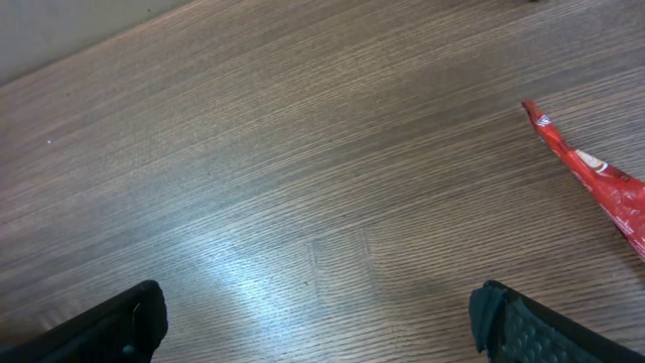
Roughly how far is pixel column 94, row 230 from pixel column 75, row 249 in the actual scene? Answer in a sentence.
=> From pixel column 94, row 230 to pixel column 75, row 249 it is 0.023 m.
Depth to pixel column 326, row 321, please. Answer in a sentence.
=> Pixel column 326, row 321 appears at a camera distance of 0.206 m.
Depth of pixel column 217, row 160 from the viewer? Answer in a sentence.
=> Along the camera's viewing axis, pixel column 217, row 160 is 0.268 m out.
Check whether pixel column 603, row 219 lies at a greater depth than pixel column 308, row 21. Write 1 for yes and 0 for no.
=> 0
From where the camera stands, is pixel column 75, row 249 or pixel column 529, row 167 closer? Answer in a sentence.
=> Of pixel column 75, row 249 and pixel column 529, row 167, nearest the camera position is pixel column 529, row 167.
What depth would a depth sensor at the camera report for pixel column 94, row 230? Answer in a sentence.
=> From where the picture was taken, pixel column 94, row 230 is about 0.280 m away.
